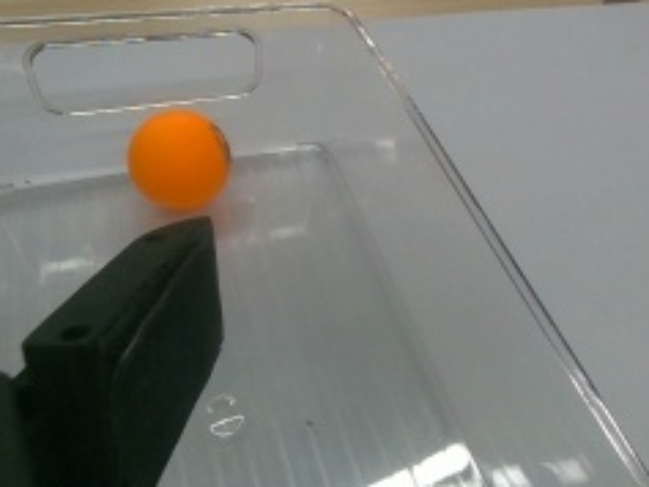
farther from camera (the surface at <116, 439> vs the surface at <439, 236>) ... The surface at <439, 236>.
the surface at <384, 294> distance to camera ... 24.6 centimetres.
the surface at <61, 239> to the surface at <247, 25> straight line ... 11.4 centimetres.
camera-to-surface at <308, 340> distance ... 23.1 centimetres.
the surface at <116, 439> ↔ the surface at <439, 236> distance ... 21.4 centimetres.
